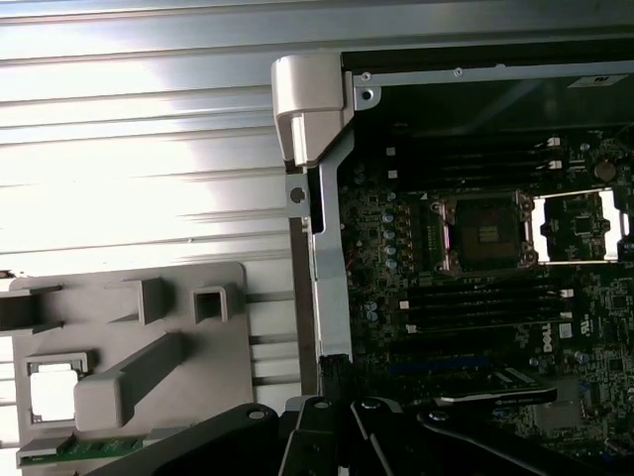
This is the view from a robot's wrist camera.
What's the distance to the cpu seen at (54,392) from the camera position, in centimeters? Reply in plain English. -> The camera sees the cpu seen at (54,392) at a depth of 34.6 centimeters.
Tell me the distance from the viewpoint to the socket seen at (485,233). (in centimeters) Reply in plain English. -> Looking through the camera, the socket seen at (485,233) is about 35.8 centimeters away.
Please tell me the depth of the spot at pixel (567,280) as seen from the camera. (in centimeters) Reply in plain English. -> The spot at pixel (567,280) sits 36.3 centimeters from the camera.
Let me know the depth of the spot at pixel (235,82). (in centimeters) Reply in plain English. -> Seen from the camera, the spot at pixel (235,82) lies at a depth of 37.2 centimeters.
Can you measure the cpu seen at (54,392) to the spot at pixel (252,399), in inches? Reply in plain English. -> The actual distance between the cpu seen at (54,392) and the spot at pixel (252,399) is close to 6.9 inches.
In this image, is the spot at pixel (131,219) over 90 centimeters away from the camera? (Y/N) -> N
